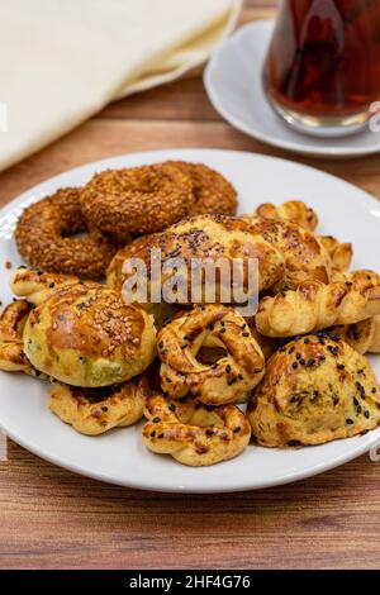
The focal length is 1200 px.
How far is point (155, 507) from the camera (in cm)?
57.2
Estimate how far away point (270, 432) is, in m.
0.56
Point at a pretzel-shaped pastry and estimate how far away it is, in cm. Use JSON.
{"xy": [194, 431], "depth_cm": 55.1}
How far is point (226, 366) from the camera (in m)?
0.55
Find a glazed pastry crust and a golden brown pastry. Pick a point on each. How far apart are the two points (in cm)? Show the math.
Glazed pastry crust: at (89, 337), depth ≈ 56.9 cm
Golden brown pastry: at (213, 248), depth ≈ 59.5 cm
Offset in the image plane ≈ 7.4 cm
Depth offset = 59.5 - 56.9 = 2.6 cm
Straight-line distance = √(offset in the image plane² + depth offset²) = √(7.4² + 2.6²) = 7.8 cm
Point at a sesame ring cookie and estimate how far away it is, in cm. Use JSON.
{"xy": [137, 199], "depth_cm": 67.8}
